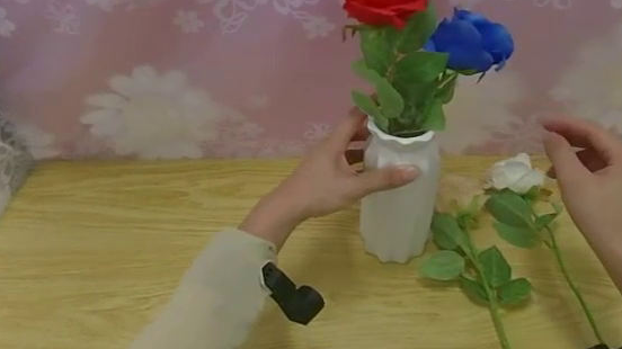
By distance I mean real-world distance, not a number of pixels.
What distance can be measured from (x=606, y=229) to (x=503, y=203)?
0.248 meters

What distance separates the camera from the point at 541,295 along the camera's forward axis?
1.960ft

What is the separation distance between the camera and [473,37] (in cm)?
43.8

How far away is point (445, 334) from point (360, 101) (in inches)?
11.05

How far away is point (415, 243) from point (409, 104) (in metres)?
0.189

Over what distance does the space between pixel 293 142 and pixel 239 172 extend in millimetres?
90

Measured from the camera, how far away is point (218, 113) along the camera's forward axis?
2.385ft

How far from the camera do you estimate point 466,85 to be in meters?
0.727

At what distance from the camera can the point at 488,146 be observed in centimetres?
73.8

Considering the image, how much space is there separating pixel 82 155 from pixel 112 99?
0.426 feet

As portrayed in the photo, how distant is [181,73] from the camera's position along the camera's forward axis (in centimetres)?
67.3

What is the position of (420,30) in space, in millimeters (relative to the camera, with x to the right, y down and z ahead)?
(98, -142, 466)

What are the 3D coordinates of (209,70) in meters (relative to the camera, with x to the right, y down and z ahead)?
(-0.127, -0.144, 0.666)

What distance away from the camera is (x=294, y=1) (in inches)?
21.97

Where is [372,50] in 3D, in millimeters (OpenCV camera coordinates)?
(54, -121, 464)

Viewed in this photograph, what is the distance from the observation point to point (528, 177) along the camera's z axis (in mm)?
660

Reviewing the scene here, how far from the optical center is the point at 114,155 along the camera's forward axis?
800 millimetres

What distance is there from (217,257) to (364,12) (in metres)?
0.244

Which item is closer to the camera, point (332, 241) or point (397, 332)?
point (397, 332)
